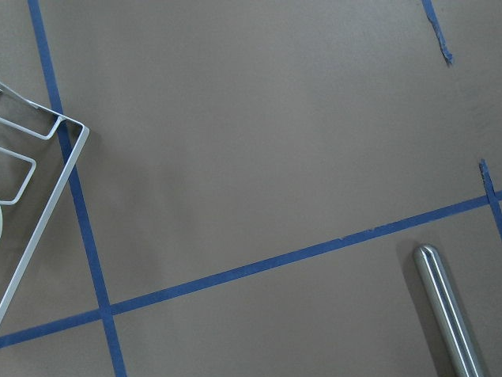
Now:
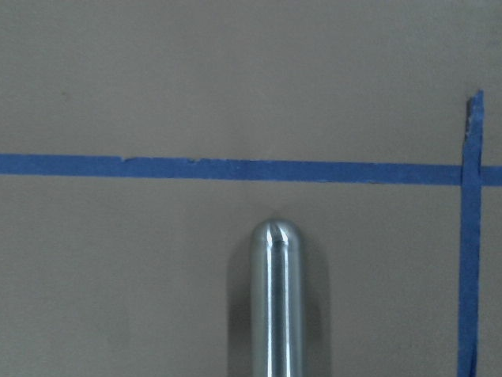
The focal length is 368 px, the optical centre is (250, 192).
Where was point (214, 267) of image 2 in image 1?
[397, 275]
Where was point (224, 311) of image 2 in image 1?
[408, 294]
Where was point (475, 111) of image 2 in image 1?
[484, 169]
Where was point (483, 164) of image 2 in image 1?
[495, 191]
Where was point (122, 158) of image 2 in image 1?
[341, 238]
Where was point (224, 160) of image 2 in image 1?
[385, 225]
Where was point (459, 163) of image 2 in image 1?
[485, 194]
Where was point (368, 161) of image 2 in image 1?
[446, 206]
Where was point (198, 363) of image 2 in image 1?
[405, 322]
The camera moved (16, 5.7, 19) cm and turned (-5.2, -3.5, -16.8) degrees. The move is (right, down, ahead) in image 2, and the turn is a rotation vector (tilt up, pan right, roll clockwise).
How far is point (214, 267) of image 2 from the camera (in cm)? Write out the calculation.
Match in image 1: (397, 275)
Lens distortion: small
With the camera's turn undone = (397, 275) rotated by (5.2, 3.5, 16.8) degrees = (394, 285)
Disparity in x = 394 − 214 = 180 px
Pixels from centre = 394 − 250 = 144 px
Depth = (focal length × move right − pixels from centre × move ahead) ÷ disparity = (368 × 16 − 144 × 19) ÷ 180 = (5888 − 2736) ÷ 180 = 3152 ÷ 180 = 17.5 cm
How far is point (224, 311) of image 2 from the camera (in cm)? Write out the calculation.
Match in image 1: (408, 294)
Lens distortion: small
With the camera's turn undone = (408, 294) rotated by (5.2, 3.5, 16.8) degrees = (399, 306)
Disparity in x = 399 − 224 = 175 px
Pixels from centre = 399 − 250 = 149 px
Depth = (focal length × move right − pixels from centre × move ahead) ÷ disparity = (368 × 16 − 149 × 19) ÷ 175 = (5888 − 2831) ÷ 175 = 3057 ÷ 175 = 17.5 cm
